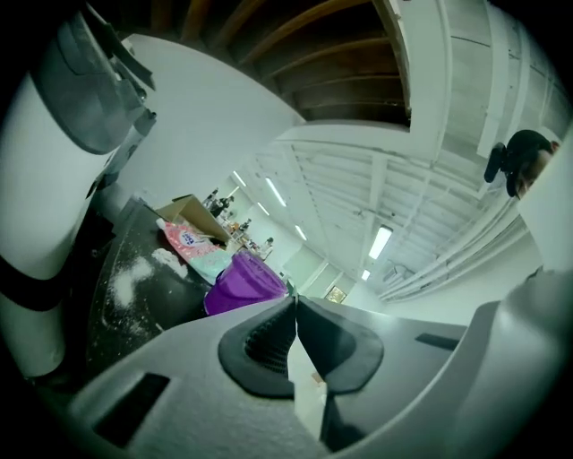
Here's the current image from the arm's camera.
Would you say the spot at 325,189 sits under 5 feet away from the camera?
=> no
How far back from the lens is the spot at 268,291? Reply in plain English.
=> About 0.9 feet from the camera.
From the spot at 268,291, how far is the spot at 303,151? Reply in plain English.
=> Somewhere around 8.2 feet.
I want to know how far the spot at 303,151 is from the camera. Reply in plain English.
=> Approximately 7.3 feet.
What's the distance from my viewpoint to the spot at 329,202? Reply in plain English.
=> Close to 9.6 feet.
